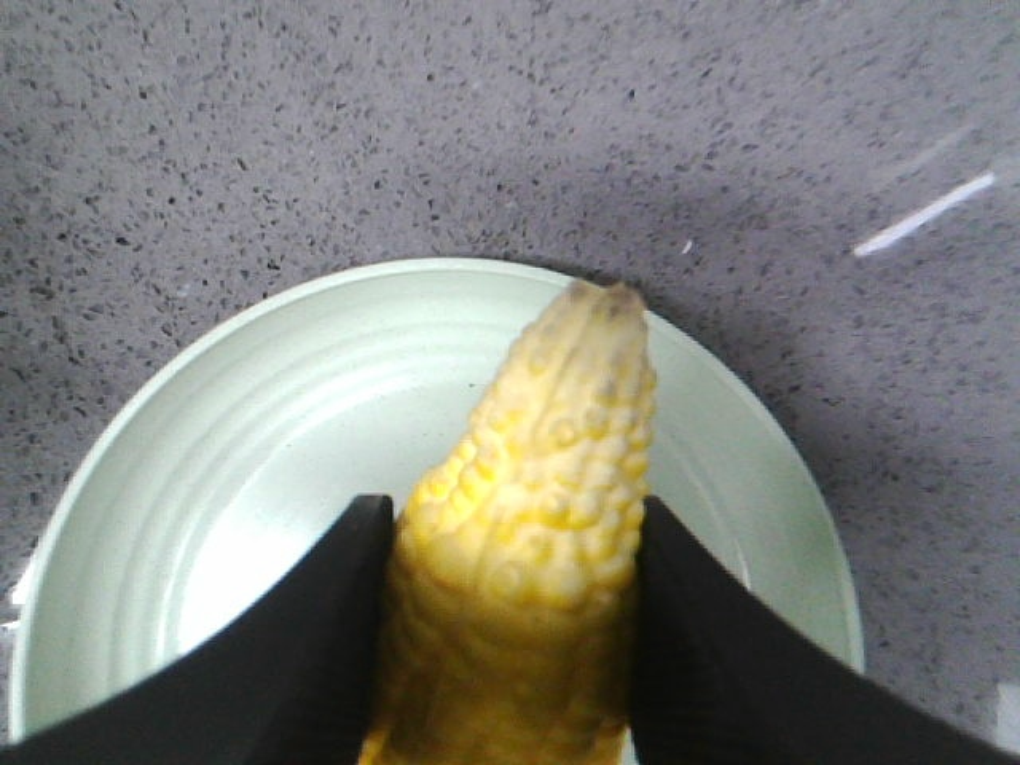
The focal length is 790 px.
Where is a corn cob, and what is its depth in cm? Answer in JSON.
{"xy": [507, 606], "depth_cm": 9.7}
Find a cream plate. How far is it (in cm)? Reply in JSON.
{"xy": [330, 391], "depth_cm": 21.6}
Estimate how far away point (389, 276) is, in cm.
20.5
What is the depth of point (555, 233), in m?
0.24
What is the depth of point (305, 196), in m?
0.23
